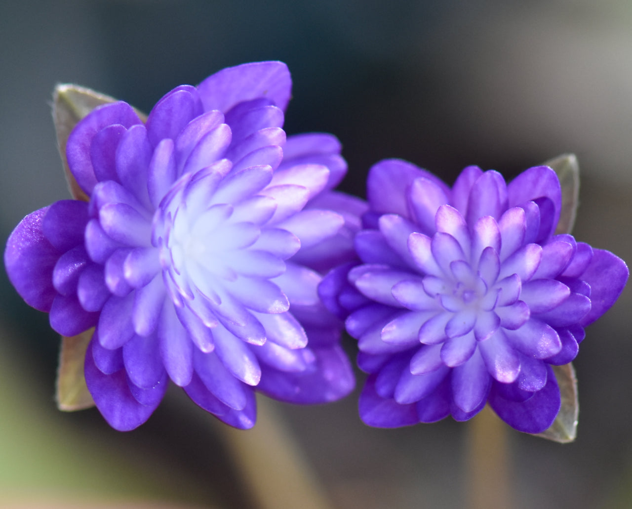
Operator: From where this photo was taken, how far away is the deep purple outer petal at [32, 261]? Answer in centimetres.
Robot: It's about 5.8 centimetres away.
